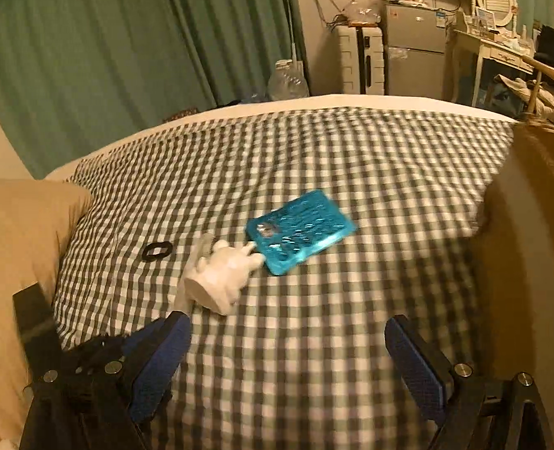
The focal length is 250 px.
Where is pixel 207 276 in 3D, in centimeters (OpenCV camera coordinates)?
(-5.8, 4.2, 20.2)

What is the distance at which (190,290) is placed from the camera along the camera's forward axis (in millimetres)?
213

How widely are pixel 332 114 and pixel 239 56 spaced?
182.9 centimetres

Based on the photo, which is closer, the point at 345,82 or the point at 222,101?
the point at 345,82

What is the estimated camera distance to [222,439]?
0.15 metres

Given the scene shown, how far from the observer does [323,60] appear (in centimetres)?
161.3

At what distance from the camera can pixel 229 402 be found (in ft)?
0.56

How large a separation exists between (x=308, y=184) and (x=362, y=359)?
0.666ft

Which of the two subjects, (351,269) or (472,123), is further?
(472,123)

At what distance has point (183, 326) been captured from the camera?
0.10 metres

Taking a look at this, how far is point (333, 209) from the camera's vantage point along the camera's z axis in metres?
0.27

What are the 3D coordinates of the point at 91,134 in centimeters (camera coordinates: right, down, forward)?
(-90.5, -45.9, 93.7)

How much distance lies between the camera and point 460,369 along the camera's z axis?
0.06m

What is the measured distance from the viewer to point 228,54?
5.576 ft

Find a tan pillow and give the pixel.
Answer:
(9, 255)

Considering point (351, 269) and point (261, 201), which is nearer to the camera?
point (351, 269)

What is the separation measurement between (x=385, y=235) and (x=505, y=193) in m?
0.13

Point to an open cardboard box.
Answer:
(537, 255)

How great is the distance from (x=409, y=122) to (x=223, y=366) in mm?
402
